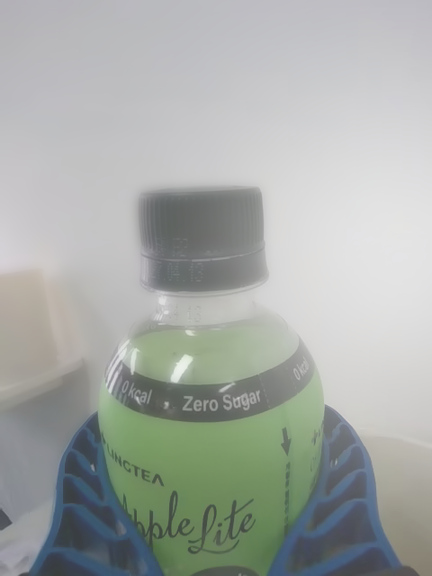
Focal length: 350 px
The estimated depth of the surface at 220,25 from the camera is 14 in.
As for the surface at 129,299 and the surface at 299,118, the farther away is the surface at 129,299.
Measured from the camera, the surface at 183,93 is 16 in away.
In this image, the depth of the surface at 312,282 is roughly 15 in.
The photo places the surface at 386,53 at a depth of 11 in.
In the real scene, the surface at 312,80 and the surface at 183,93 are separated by 6 in, point to point.
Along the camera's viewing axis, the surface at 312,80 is 13 in out.
